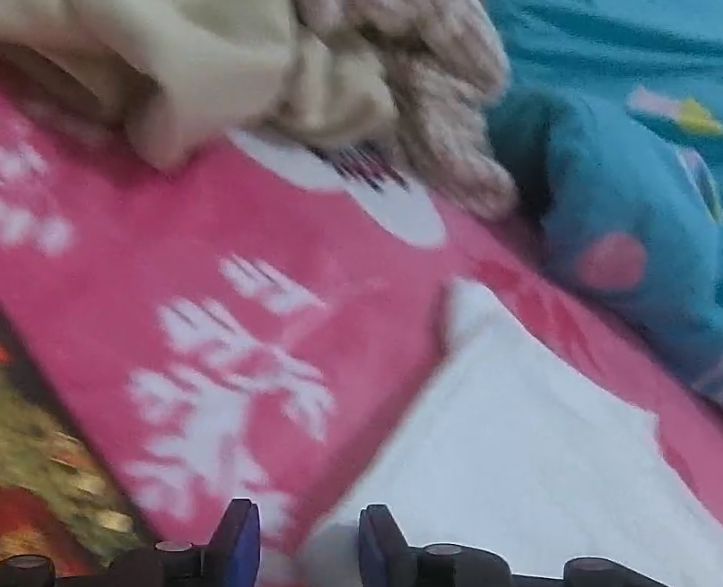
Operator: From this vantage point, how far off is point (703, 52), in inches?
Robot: 28 in.
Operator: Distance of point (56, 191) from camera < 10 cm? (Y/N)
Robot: N.
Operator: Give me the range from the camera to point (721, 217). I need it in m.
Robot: 0.59 m.
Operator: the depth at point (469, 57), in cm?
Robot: 47 cm.
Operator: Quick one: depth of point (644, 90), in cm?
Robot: 68 cm.
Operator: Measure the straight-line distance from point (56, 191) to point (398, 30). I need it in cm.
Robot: 27 cm.
